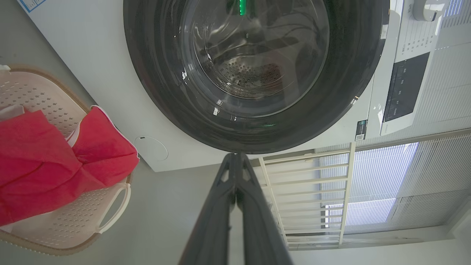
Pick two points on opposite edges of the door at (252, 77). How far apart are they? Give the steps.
Actual size ≈ 45.3 cm
Endpoints: (138, 77), (371, 77)
Size in the image = 371 - 138 = 233 px
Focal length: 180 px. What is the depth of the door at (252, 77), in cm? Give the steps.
Distance from the camera = focal length * actual size / size in the image = 180 * 45.3 / 233 = 35.0 cm
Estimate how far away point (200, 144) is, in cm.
51.4
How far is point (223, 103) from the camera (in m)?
0.434
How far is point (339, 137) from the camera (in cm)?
45.5
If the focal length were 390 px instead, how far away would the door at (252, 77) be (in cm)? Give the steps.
Distance from the camera = focal length * actual size / size in the image = 390 * 45.3 / 233 = 75.8 cm
